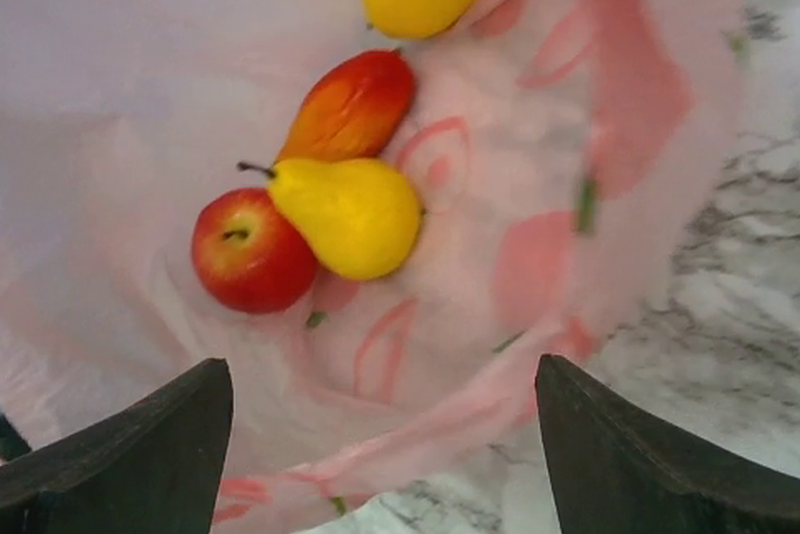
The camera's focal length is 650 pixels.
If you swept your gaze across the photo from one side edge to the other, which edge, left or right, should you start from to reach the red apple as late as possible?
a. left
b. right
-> b
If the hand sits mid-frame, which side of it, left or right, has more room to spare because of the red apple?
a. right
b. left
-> a
